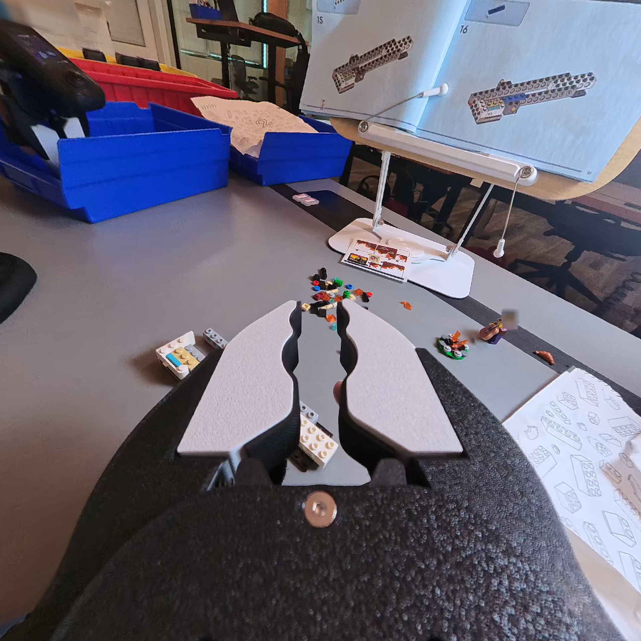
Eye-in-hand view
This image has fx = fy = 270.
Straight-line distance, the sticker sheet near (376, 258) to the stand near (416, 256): 7.0 centimeters.
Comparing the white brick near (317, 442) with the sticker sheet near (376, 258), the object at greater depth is the sticker sheet.
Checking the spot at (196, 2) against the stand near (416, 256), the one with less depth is the stand near (416, 256).
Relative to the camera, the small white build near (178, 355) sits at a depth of 21.4 centimeters.
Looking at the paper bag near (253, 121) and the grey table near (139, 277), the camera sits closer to the grey table.
